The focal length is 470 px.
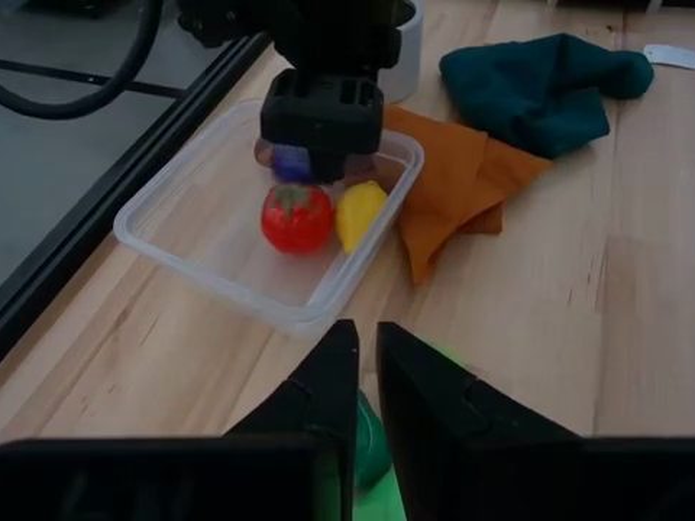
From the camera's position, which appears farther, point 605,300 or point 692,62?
point 692,62

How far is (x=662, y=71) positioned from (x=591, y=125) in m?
0.160

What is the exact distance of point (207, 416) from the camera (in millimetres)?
294

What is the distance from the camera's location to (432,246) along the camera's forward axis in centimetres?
32.3

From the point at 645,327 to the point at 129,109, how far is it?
239.2cm

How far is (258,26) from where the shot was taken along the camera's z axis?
9.39 inches

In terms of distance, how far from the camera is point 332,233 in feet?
1.230

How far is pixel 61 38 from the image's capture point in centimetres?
283.3

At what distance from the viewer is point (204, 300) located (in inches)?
13.70

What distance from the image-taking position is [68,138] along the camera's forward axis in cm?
208.5

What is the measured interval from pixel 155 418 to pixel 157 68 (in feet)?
8.689

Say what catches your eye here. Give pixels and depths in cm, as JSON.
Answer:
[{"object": "tupperware", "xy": [228, 246], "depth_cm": 37.8}]

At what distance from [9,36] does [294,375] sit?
12.639 feet

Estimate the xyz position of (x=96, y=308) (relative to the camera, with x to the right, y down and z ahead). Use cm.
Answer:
(-19.3, 3.7, 34.9)

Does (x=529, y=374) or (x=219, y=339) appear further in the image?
(x=219, y=339)

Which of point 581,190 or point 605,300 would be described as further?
point 581,190

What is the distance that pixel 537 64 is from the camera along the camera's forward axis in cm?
41.6

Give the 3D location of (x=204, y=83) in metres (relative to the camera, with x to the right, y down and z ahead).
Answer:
(-0.155, -0.192, 0.502)
